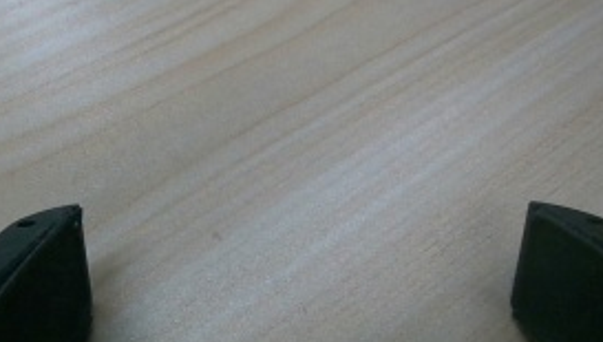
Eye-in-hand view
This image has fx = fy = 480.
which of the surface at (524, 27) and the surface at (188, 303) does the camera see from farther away The surface at (524, 27)
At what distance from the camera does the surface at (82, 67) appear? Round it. 13 centimeters
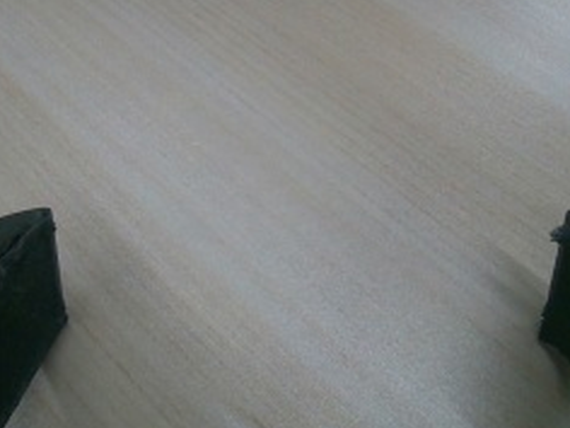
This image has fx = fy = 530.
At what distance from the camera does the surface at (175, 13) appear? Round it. 13 centimeters
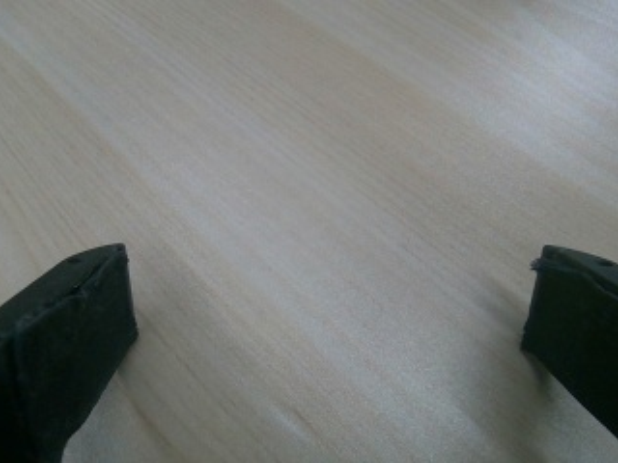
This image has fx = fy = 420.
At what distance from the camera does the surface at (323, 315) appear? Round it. 10 centimeters
